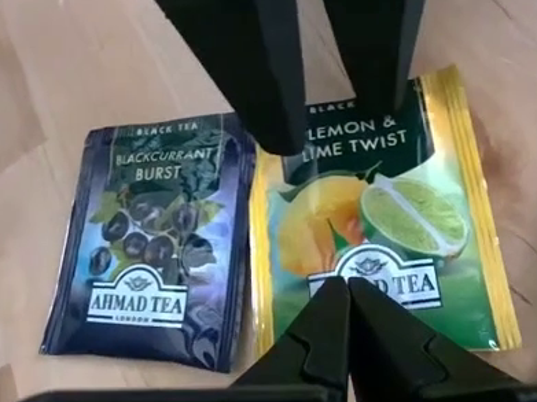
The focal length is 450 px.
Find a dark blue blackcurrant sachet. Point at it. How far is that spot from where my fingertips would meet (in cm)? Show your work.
Where the fingertips would meet: pixel (355, 294), depth ≈ 10.9 cm
Dark blue blackcurrant sachet: pixel (151, 291), depth ≈ 12.9 cm
Ahead = object depth − fingertip depth = 12.9 − 10.9 = 2.0 cm
Right of the fingertips ≈ -5.7 cm
Down from the fingertips ≈ 0.3 cm
Total distance = √(ahead² + right² + down²) = √(2.0² + (-5.7)² + 0.3²) = 6.0 cm
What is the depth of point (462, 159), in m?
0.114
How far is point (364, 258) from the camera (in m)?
0.111
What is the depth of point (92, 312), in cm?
13.3
